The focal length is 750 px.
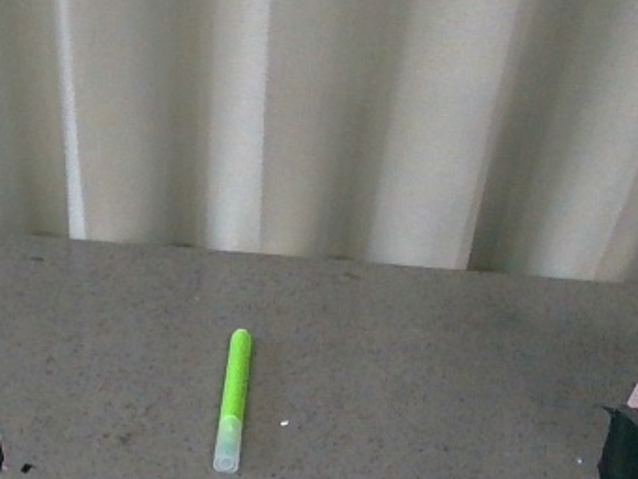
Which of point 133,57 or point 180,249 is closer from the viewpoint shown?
point 133,57

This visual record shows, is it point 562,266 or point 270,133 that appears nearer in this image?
point 270,133

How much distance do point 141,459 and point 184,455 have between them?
27 mm

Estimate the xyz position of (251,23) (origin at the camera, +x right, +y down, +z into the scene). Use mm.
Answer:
(-53, -166, 583)

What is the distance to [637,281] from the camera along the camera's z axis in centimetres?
74.3

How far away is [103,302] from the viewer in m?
0.593

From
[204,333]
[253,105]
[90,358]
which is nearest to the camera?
[90,358]

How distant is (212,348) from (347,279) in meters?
0.163

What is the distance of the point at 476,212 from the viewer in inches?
26.82

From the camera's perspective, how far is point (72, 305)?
582 millimetres

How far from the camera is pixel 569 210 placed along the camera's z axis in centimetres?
69.1

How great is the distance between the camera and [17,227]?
708mm

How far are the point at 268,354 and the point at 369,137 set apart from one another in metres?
0.218

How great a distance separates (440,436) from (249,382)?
5.26 inches

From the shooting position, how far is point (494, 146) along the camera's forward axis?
65.1cm

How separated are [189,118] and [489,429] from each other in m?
0.352

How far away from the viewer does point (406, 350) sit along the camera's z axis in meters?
0.584

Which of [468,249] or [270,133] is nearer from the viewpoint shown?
[270,133]

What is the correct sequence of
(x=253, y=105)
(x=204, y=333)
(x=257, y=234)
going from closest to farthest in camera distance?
(x=204, y=333), (x=253, y=105), (x=257, y=234)

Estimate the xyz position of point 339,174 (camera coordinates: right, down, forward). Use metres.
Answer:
(0.017, -0.056, 0.671)

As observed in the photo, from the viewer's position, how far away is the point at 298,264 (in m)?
0.685

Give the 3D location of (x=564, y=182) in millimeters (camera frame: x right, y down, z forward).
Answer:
(212, -49, 687)

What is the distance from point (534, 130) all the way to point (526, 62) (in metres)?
0.067
